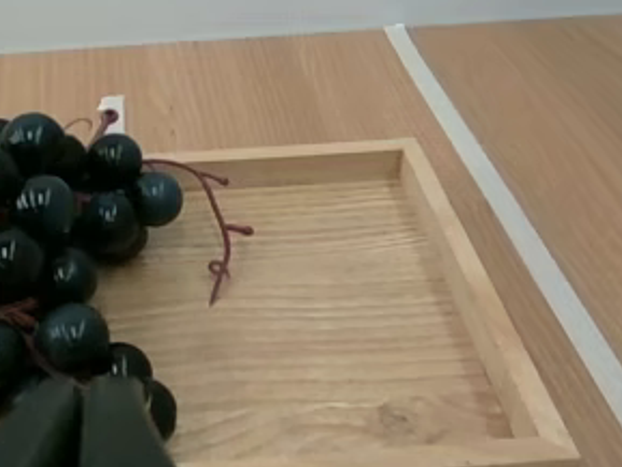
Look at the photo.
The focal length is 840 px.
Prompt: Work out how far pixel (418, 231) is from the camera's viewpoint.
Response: 33.4 cm

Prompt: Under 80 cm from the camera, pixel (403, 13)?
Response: Yes

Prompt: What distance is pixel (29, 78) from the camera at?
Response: 43.5 cm

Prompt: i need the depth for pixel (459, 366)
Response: 28.2 cm

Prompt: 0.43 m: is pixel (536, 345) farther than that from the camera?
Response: No

